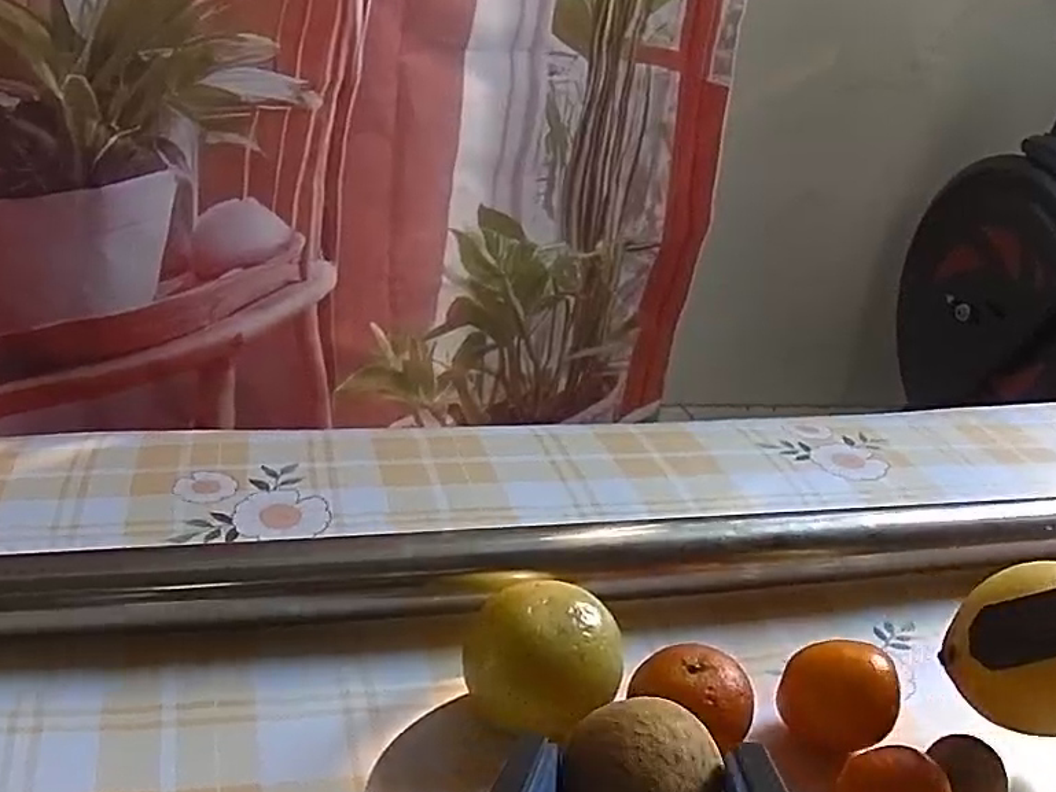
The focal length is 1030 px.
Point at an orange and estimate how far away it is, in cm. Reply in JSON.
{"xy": [841, 684], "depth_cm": 30.2}
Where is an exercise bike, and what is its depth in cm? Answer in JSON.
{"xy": [1047, 282], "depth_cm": 123.0}
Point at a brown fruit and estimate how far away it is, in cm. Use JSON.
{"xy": [641, 765], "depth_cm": 13.6}
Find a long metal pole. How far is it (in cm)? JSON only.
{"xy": [367, 573], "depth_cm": 32.2}
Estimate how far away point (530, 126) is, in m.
0.82
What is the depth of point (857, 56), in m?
1.40
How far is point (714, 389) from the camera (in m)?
1.61
